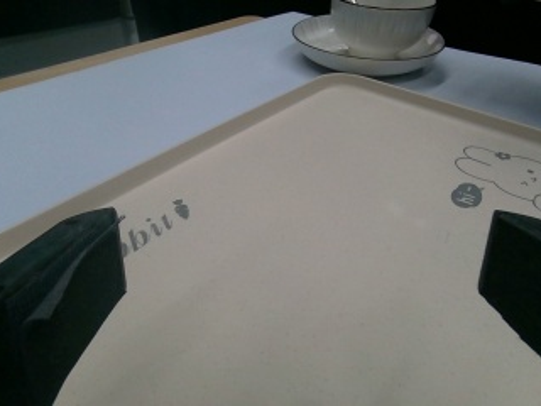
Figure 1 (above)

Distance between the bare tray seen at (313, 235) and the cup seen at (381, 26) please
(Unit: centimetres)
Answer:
About 30.9 cm apart.
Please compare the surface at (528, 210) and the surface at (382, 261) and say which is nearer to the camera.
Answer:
The surface at (382, 261), by the look of it.
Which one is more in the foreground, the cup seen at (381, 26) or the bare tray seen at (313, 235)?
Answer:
The bare tray, it seems.
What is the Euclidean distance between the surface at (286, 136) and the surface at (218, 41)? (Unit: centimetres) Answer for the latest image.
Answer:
Roughly 29.5 cm.
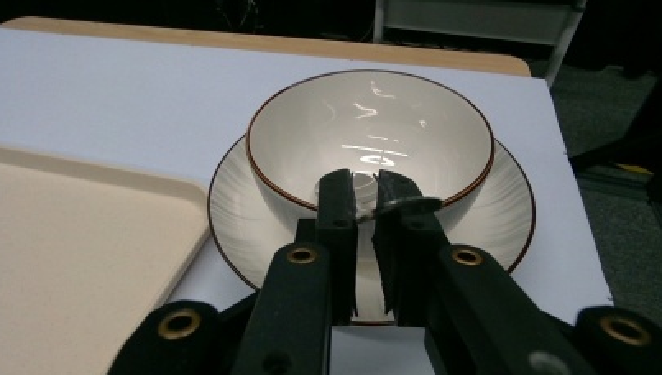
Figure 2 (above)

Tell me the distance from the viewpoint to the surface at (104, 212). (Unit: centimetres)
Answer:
Somewhere near 22.5 cm.
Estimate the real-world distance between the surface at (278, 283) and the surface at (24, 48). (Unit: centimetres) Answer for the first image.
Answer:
About 146.8 cm, straight-line.
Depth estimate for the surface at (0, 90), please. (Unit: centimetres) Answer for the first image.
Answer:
Depth: 38.2 cm.
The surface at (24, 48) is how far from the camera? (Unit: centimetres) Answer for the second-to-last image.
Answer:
Around 123.9 cm.
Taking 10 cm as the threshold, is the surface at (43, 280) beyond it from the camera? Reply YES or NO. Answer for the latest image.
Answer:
YES
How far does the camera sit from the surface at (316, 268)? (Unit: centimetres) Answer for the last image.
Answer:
Its depth is about 6.8 cm.
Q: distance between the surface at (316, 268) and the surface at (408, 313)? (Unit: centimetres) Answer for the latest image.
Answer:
They're about 2.8 cm apart.
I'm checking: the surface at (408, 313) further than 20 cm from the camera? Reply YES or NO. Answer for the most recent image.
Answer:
NO
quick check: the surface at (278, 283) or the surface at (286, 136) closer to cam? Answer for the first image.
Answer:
The surface at (278, 283) is nearer the lens.
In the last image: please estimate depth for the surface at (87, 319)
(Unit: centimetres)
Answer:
17.6 cm.
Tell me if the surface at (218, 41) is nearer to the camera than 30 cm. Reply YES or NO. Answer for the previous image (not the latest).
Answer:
NO
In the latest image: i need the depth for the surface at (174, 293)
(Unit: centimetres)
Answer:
The surface at (174, 293) sits about 18.6 cm away.
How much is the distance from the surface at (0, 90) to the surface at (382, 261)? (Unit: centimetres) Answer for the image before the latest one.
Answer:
About 42.0 cm.
